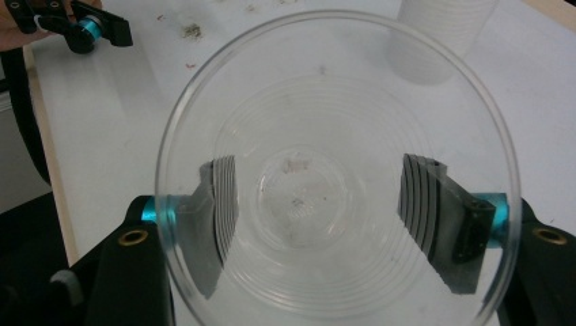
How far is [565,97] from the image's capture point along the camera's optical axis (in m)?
0.263

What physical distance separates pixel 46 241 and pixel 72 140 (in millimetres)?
223

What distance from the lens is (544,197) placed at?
22.0cm

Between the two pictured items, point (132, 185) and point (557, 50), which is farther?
point (557, 50)

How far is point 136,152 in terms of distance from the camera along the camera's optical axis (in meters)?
0.262

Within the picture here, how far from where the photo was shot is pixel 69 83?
30.9 centimetres

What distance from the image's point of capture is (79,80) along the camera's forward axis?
0.310 metres

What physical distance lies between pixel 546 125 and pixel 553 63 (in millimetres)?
80

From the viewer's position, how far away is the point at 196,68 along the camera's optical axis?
0.307m

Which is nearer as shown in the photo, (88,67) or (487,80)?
(487,80)

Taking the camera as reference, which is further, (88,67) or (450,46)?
(88,67)

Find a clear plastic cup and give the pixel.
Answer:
(336, 169)

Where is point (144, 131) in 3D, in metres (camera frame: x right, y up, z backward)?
(-0.132, 0.029, -0.272)

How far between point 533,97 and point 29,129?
50.1 centimetres

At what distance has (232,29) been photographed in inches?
13.14

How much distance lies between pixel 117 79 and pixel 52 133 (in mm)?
80

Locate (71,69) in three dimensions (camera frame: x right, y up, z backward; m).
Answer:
(-0.235, 0.101, -0.319)

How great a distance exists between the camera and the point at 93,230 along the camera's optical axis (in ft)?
0.752
